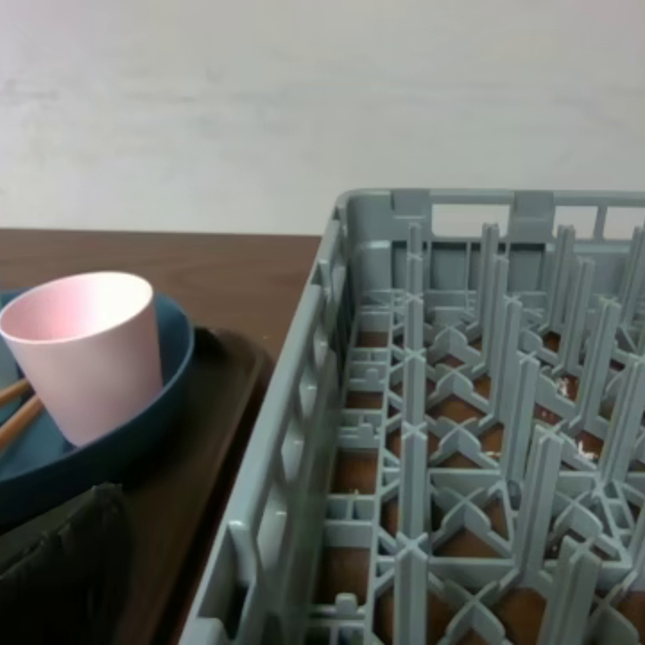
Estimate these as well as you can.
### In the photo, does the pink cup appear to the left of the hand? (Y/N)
Y.

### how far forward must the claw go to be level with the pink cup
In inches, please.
~7 inches.

